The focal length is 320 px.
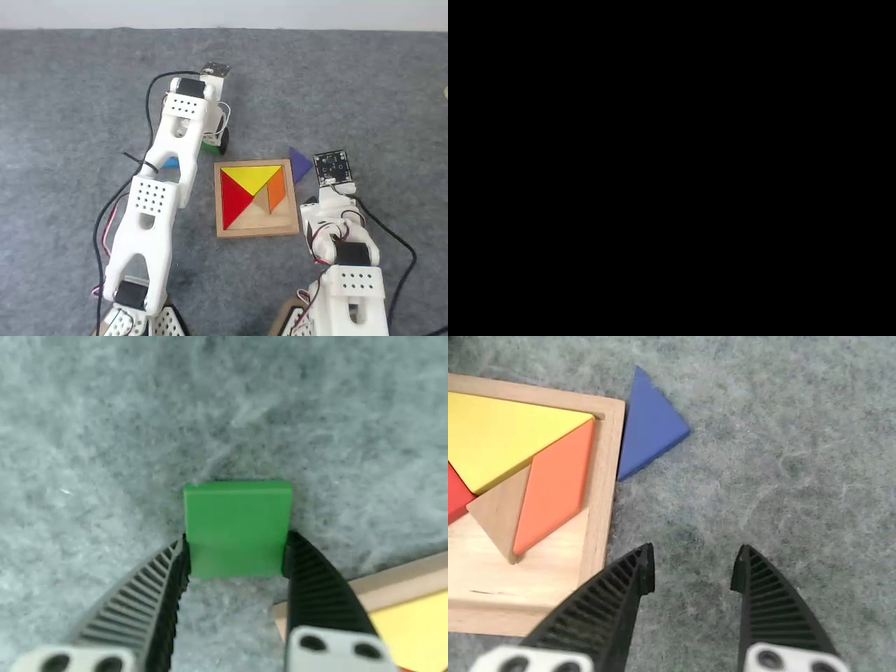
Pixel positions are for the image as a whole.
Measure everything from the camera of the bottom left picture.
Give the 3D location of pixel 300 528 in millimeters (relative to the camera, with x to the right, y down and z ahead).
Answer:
(31, 10, 119)

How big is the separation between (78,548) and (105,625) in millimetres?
52

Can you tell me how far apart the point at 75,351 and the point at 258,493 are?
70mm

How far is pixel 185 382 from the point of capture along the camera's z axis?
0.098 meters

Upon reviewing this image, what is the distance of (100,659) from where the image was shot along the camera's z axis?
0.070 m

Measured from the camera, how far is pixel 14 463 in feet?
0.365

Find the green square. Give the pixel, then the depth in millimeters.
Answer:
[238, 511], 106 millimeters

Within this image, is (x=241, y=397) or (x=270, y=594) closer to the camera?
(x=241, y=397)

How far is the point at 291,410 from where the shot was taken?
0.330ft

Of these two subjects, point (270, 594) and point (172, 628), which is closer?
point (172, 628)

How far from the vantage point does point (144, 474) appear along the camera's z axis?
11.1 cm

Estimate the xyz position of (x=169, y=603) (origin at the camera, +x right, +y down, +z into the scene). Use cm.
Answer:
(-1.4, 3.0, 9.4)

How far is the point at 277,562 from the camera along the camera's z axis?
0.380 feet

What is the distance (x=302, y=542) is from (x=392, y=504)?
0.116 feet

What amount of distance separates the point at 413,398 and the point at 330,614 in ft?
0.227

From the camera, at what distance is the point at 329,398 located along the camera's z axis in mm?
99

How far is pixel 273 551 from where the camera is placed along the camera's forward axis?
0.114m
